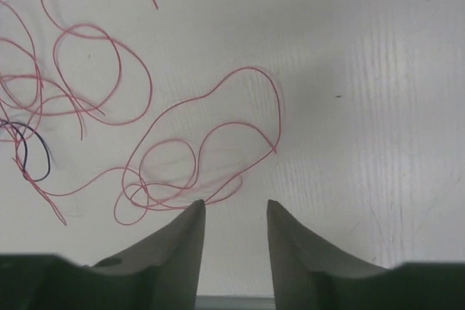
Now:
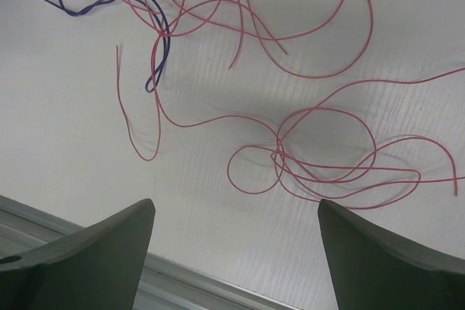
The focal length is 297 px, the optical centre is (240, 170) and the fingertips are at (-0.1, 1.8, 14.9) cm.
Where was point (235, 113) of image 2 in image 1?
[103, 168]
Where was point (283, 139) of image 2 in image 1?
[140, 174]
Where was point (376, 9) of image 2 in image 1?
[141, 57]
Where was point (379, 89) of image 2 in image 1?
[183, 109]
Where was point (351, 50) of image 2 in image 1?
[146, 91]
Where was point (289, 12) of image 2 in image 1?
[95, 85]
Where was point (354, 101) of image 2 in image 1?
[170, 126]
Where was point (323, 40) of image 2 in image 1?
[124, 93]
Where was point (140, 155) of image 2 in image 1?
[68, 223]
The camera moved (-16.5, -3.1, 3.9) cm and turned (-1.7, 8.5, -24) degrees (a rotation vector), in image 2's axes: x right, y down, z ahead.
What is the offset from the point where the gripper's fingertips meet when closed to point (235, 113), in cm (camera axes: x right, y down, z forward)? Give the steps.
In image 1: (103, 168)
Lens distortion: small
Without the rotation = (103, 168) rotated by (1.7, -8.5, 24) degrees = (62, 89)
Shift in x = 62 - 235 = -173 px
Pixels from centre = 62 - 240 = -178 px
Depth = (focal length * move right - pixels from centre * move ahead) / shift = (297 * (-16.5) - (-178) * 3.9) / (-173) = (-4900.5 - (-694.2)) / (-173) = -4206.3 / (-173) = 24.3 cm
Right of the camera = (x - centre x) * depth / focal length = (235 - 240) * 24.3 / 297 = -0.4 cm
Down from the camera = (y - centre y) * depth / focal length = (113 - 170) * 24.3 / 297 = -4.7 cm
Offset = (right, down, depth) - fingertips = (-0.4, -4.7, 24.3) - (-0.1, 1.8, 14.9) = (-0.3, -6.5, 9.4) cm
Would the fingertips close on that exact spot? no
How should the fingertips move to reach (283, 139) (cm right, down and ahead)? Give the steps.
In image 1: (140, 174)
Lens distortion: small
Without the rotation = (140, 174) rotated by (1.7, -8.5, 24) degrees = (99, 112)
Shift in x = 99 - 283 = -184 px
Pixels from centre = 99 - 240 = -141 px
Depth = (focal length * move right - pixels from centre * move ahead) / shift = (297 * (-16.5) - (-141) * 3.9) / (-184) = (-4900.5 - (-549.9)) / (-184) = -4350.6 / (-184) = 23.6 cm
Right of the camera = (x - centre x) * depth / focal length = (283 - 240) * 23.6 / 297 = 3.4 cm
Down from the camera = (y - centre y) * depth / focal length = (139 - 170) * 23.6 / 297 = -2.5 cm
Offset = (right, down, depth) - fingertips = (3.4, -2.5, 23.6) - (-0.1, 1.8, 14.9) = (3.5, -4.3, 8.7) cm
Would the fingertips close on that exact spot? no
